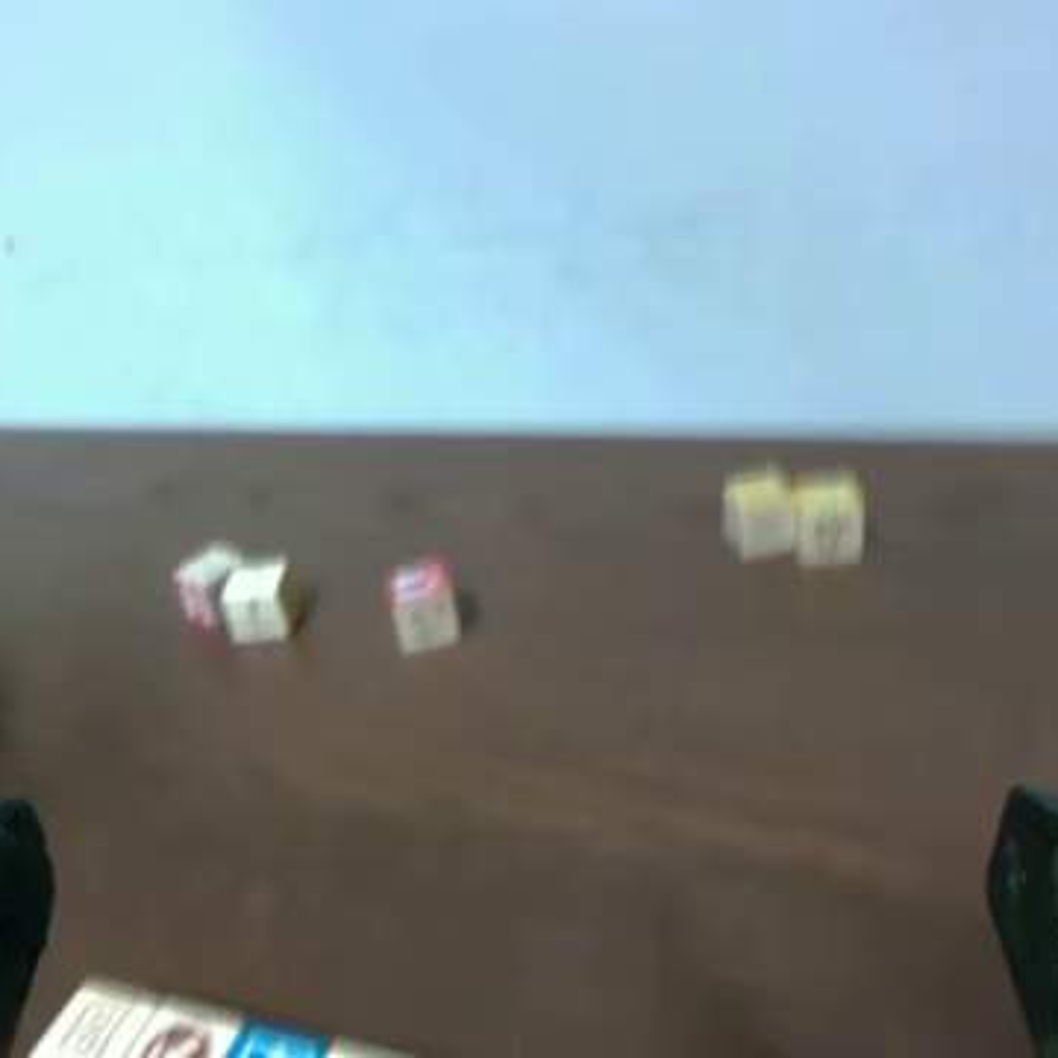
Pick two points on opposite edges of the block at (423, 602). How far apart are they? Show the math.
Actual span ≈ 4.4 cm
Edges: (414, 561), (434, 647)
Span in the image = √((434 - 414)² + (647 - 561)²) = 88 px
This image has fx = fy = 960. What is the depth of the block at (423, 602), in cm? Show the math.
Depth = focal length × actual span / span in the image = 960 × 4.4 / 88 = 48.0 cm
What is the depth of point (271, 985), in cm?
32.2
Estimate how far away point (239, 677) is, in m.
0.478
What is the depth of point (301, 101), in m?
0.603
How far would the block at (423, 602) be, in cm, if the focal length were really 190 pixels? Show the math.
Depth = focal length × actual span / span in the image = 190 × 4.4 / 88 = 9.5 cm
